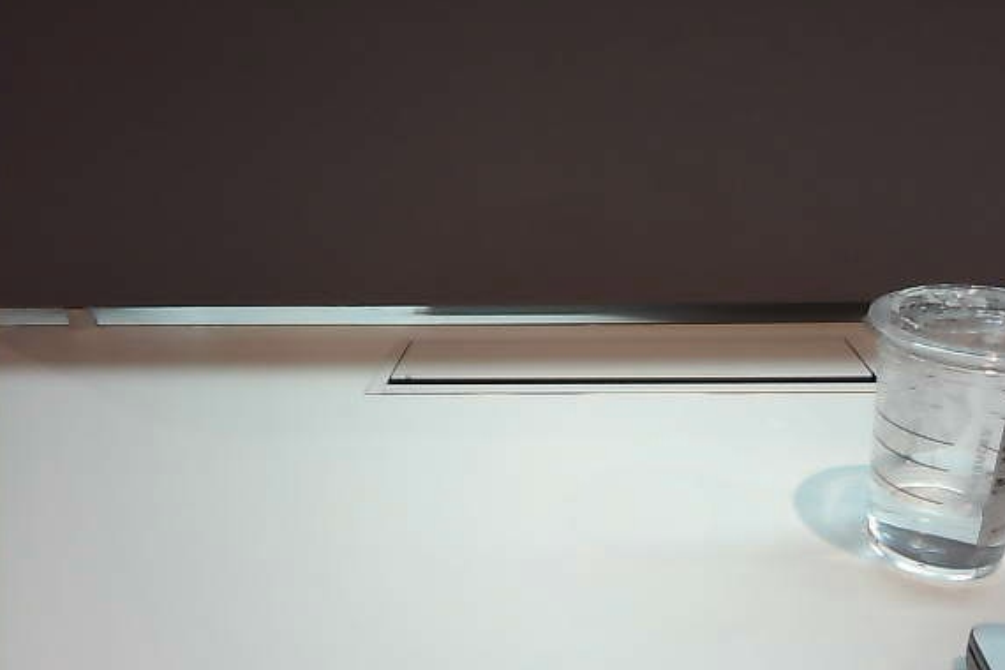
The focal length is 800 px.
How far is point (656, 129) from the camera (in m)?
0.67
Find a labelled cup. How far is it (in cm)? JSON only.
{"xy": [974, 436], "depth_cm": 36.2}
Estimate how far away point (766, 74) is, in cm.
64.0
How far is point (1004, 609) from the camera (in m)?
0.38
